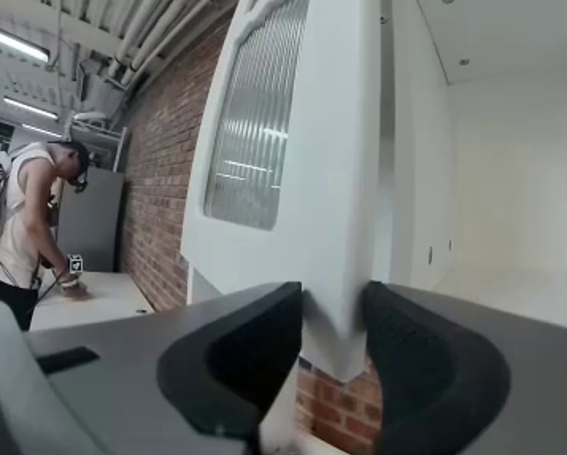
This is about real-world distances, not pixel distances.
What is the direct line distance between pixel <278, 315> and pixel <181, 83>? The distance is about 1817 millimeters.
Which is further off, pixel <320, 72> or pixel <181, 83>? Pixel <181, 83> is more distant.
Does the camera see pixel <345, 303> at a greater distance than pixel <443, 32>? No.
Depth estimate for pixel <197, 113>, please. The camera is 1151 millimeters from pixel <197, 113>.
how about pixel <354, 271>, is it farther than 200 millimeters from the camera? No.
